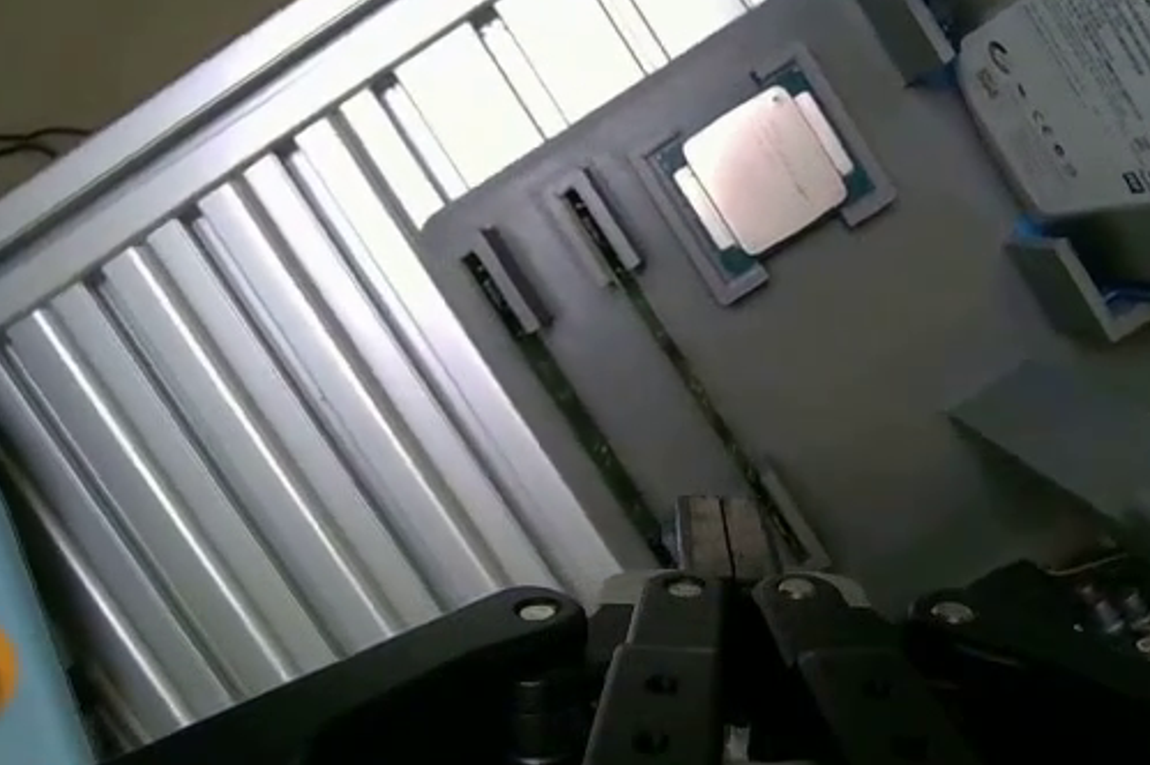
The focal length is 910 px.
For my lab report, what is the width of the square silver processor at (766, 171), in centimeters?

4.9 centimeters

